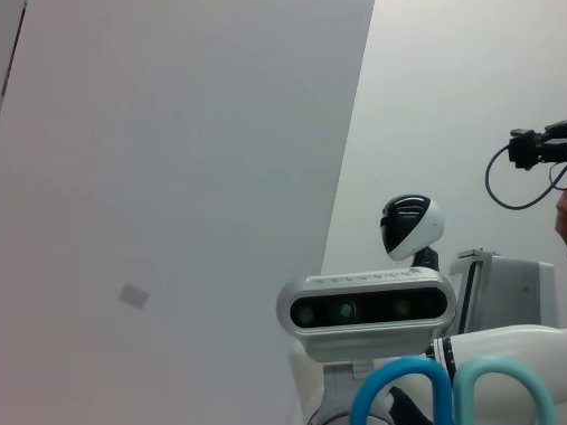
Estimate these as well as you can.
> please estimate depth for the spot at <481, 218>
Reply in plain English.
It's about 2.614 meters away.
> So how far is the spot at <481, 218> from the spot at <150, 232>? Reply in plain English.
I'd say 2.049 meters.
> is the spot at <44, 368> nearer to camera compared to the spot at <508, 109>
Yes
> How far is the spot at <252, 388> from where the picture was taken? Reply in plain English.
0.761 meters.
> In this picture, how far from the camera is the spot at <110, 67>? Reply in plain English.
Its depth is about 0.794 meters.
